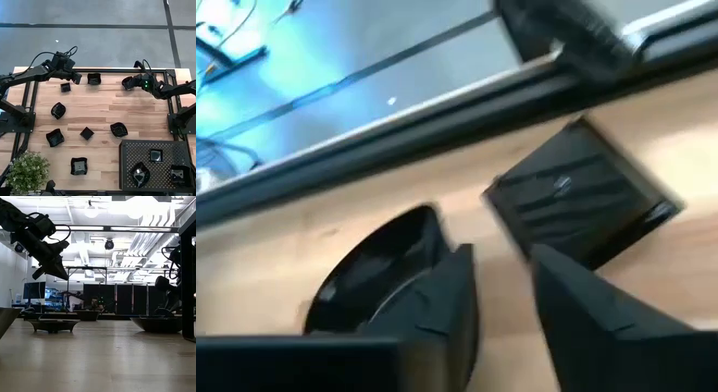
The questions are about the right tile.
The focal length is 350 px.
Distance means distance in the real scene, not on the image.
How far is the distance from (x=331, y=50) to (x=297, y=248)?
89.00 inches

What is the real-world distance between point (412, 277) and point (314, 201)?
115 mm

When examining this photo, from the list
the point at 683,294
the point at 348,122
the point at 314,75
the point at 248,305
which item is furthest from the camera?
the point at 314,75

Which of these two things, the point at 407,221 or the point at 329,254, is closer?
the point at 407,221

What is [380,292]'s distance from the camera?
0.524 feet

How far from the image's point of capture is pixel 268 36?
108.05 inches

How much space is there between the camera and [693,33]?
0.136m

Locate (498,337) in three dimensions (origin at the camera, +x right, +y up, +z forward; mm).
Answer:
(17, -58, 145)

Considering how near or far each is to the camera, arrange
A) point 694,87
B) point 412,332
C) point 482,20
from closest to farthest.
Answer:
point 412,332
point 694,87
point 482,20

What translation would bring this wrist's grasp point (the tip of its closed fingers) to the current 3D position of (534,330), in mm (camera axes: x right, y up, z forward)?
(15, -35, 30)

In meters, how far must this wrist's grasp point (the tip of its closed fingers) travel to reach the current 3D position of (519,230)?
0.047

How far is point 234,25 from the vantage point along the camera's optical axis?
2853 millimetres

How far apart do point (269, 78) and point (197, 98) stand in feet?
3.162

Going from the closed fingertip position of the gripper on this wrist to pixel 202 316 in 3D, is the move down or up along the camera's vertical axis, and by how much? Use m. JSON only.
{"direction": "down", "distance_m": 0.065}

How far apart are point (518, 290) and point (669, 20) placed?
12.8 cm

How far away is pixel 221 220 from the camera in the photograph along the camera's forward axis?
0.932ft

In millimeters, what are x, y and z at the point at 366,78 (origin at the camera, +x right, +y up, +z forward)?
(-475, 616, 1877)

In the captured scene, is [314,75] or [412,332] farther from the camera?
[314,75]

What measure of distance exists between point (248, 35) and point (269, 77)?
2.249 feet

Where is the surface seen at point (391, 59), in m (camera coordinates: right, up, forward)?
(-0.336, 0.702, 1.829)

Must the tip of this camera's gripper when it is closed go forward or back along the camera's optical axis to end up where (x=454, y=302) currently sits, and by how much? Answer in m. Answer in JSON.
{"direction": "back", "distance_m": 0.040}

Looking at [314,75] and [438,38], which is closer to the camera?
[438,38]

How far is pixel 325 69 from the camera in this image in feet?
6.984

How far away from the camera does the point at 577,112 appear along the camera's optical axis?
16.6 cm

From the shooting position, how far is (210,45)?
274.5 centimetres

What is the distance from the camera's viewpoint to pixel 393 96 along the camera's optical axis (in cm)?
170.3

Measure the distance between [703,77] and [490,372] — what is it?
0.151 meters
